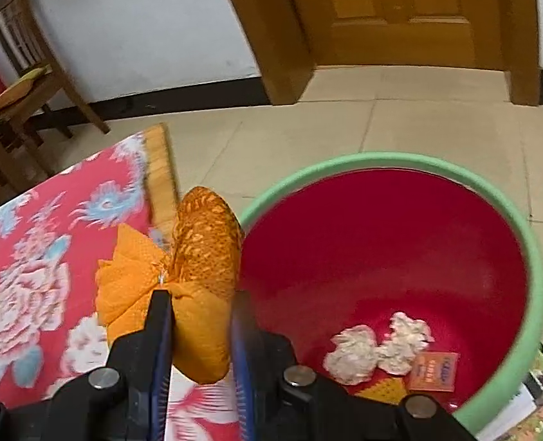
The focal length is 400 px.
Along the viewing direction, how far away is the point at (120, 190) in cm? Round it. Say it as you would aloud. Thirty-seven centimetres
What is the depth value of the small orange packet at pixel (432, 369) in cm? Round it. Say it as you would aloud. Thirty-seven centimetres
So how far away from us is the orange wrapper at pixel (195, 282) in this picture in cm? Round it. Say it as you would aloud. Eleven centimetres
The point at (181, 296) vs the point at (394, 96): is the first one nearer the camera? (yes/no) Yes
How far is the point at (172, 2) from where the picture was taken in cm? Round it. Say it as you would aloud. One hundred twenty-seven centimetres
i need the depth for the point at (242, 68)
In cm, please. Round it. Say it as you would aloud. One hundred forty-two centimetres
